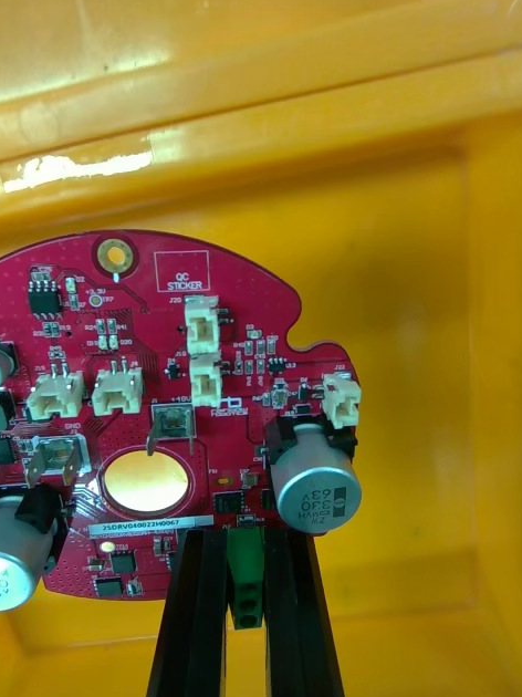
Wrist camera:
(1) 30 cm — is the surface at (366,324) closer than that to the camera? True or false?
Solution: true
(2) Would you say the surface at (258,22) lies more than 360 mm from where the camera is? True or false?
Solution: false
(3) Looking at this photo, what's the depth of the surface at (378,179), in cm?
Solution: 18.7 cm
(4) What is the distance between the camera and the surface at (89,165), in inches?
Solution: 5.0 in
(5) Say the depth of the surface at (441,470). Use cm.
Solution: 24.0 cm
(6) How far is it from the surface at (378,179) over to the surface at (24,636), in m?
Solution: 0.353 m
